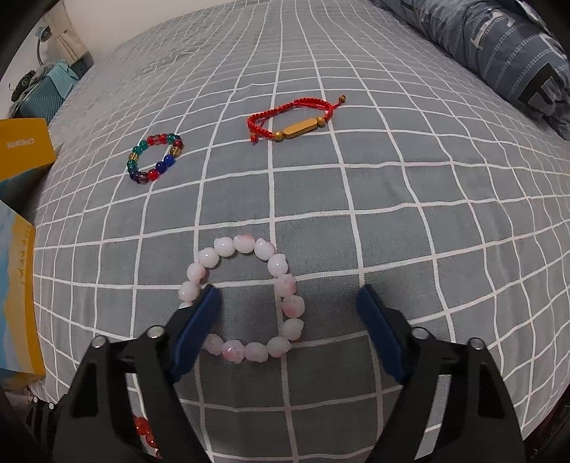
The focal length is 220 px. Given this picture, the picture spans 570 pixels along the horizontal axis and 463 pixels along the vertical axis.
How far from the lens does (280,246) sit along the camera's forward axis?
12.3 cm

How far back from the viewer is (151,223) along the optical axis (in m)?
0.135

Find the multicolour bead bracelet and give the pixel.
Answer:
[156, 159]

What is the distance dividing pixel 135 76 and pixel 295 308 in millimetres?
623

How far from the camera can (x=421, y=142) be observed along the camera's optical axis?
15.0cm

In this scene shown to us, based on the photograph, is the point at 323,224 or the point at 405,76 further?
the point at 405,76

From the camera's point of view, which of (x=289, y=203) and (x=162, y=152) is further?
(x=162, y=152)

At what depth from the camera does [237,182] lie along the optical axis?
0.466ft

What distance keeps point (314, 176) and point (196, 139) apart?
11.2 centimetres

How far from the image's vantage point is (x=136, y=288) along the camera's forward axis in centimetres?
11.6

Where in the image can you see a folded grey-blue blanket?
(499, 46)

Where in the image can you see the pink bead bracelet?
[246, 296]

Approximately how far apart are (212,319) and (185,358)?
0.109 ft

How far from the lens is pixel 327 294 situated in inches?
4.39

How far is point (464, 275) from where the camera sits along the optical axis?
4.16 inches

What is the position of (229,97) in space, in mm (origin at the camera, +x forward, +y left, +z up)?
(199, 66, 145)

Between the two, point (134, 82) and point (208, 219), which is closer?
point (208, 219)

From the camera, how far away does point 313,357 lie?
0.098 meters

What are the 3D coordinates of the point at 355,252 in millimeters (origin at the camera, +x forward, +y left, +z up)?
(119, -36, -11)

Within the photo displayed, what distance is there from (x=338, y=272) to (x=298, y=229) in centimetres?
3.4
